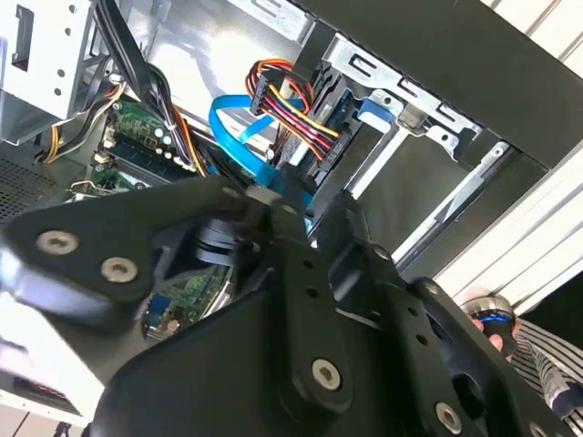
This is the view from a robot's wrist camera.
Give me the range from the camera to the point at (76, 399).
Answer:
63mm
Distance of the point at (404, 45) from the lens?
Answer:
146mm
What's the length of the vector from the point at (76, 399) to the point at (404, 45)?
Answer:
156mm
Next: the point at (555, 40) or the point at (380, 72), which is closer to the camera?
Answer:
the point at (380, 72)
